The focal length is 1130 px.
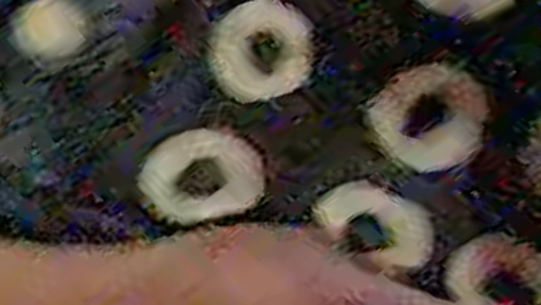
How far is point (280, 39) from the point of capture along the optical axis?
84.2 centimetres

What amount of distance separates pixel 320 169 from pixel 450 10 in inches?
7.73

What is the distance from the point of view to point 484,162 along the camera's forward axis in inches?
32.16

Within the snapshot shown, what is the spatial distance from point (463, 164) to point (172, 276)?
0.255 meters

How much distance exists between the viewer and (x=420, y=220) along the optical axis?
78.8cm

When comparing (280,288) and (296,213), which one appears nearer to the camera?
(280,288)

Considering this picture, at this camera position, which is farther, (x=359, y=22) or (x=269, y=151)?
(x=359, y=22)

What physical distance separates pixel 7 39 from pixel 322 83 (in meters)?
0.242

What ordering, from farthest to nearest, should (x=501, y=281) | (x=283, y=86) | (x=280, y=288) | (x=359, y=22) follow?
(x=359, y=22) > (x=283, y=86) > (x=501, y=281) > (x=280, y=288)

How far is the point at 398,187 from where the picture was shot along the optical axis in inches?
31.42

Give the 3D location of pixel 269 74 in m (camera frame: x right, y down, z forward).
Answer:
(-0.001, -0.057, 0.829)

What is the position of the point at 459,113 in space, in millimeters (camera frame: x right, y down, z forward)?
(136, -28, 821)

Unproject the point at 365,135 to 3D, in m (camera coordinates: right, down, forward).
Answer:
(0.067, -0.012, 0.806)

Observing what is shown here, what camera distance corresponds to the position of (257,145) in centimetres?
80.1

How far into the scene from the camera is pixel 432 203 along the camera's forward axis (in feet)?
2.613

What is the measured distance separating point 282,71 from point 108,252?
235 mm

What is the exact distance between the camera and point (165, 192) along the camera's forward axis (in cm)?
78.5

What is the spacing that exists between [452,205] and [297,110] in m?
0.127

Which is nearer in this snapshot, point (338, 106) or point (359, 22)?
point (338, 106)

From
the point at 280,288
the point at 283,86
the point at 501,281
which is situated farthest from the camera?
the point at 283,86

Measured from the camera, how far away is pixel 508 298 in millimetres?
740

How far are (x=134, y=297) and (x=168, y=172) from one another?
144 mm

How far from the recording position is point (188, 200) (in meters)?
0.783
